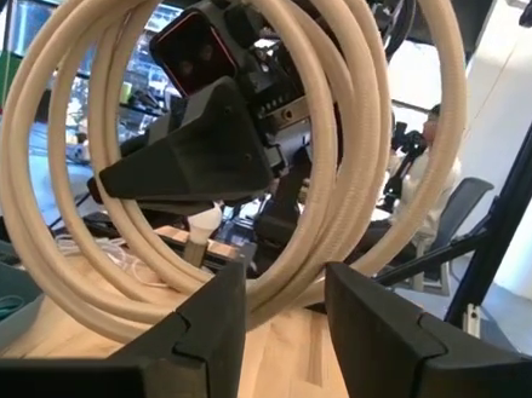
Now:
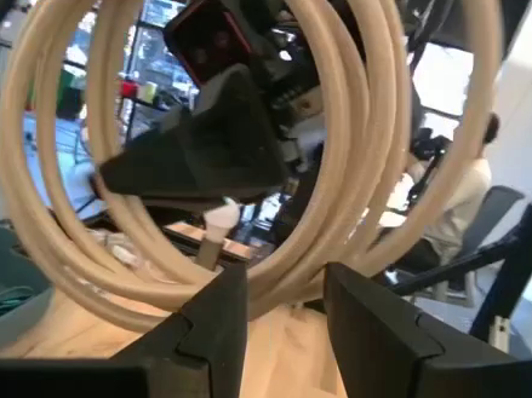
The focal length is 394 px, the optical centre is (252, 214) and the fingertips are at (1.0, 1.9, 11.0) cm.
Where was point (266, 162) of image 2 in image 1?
[253, 168]
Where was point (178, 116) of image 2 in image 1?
[168, 124]
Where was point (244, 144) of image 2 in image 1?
[231, 151]
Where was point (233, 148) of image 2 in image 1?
[221, 155]
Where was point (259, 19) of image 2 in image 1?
[243, 35]
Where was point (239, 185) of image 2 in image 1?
[227, 190]
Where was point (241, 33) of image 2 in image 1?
[225, 47]
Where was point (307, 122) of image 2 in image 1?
[288, 129]
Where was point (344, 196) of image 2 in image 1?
[337, 200]
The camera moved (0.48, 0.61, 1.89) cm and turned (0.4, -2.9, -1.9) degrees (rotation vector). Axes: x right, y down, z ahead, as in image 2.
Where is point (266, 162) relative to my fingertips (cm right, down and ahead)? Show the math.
Match in image 1: (253, 168)
Lens distortion: small
With the camera's turn undone = (253, 168) rotated by (-0.4, 2.9, 1.9) degrees = (274, 171)
Shift in y = 171 - 162 = 9 px, too small to triangulate
Estimated depth ≈ 18.2 cm
Right of the camera = (x - centre x) × depth / focal length = (266 - 252) × 18.2 / 394 = 0.6 cm
Down from the camera = (y - centre y) × depth / focal length = (162 - 214) × 18.2 / 394 = -2.4 cm
Offset = (right, down, depth) - fingertips = (0.6, -2.4, 18.2) - (1.0, 1.9, 11.0) = (-0.4, -4.3, 7.2) cm
Between the fingers? no
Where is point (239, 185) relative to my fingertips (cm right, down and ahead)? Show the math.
Match in image 1: (227, 190)
Lens distortion: small
With the camera's turn undone = (227, 190) rotated by (-0.4, 2.9, 1.9) degrees = (248, 192)
Shift in x = 248 - 239 = 9 px, too small to triangulate
Estimated depth ≈ 18.3 cm
Right of the camera = (x - centre x) × depth / focal length = (239 - 252) × 18.3 / 394 = -0.6 cm
Down from the camera = (y - centre y) × depth / focal length = (185 - 214) × 18.3 / 394 = -1.3 cm
Offset = (right, down, depth) - fingertips = (-0.6, -1.3, 18.3) - (1.0, 1.9, 11.0) = (-1.6, -3.2, 7.3) cm
Between the fingers? no
